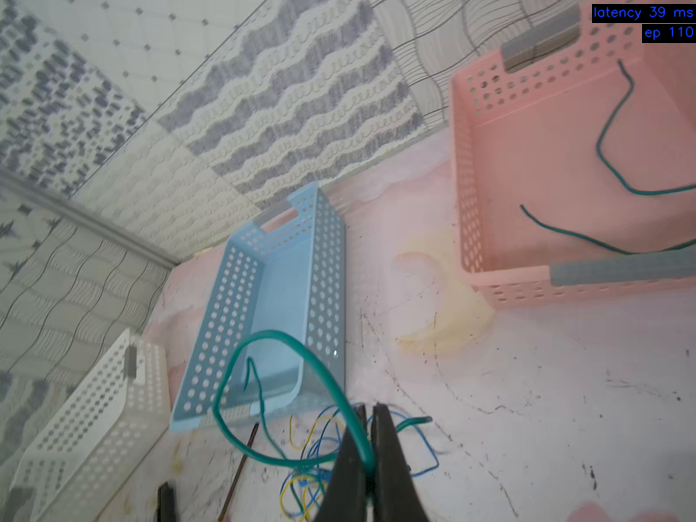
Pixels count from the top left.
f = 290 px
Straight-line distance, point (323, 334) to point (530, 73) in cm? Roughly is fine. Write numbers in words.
Thirty-nine centimetres
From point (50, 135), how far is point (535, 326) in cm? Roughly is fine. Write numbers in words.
Eighty-six centimetres
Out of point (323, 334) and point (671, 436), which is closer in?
Point (671, 436)
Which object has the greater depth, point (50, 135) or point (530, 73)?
Point (50, 135)
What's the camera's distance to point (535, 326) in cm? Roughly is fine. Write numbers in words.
Twenty-five centimetres
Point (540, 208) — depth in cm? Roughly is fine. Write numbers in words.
Thirty centimetres
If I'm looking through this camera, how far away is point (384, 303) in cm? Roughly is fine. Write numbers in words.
Thirty-six centimetres
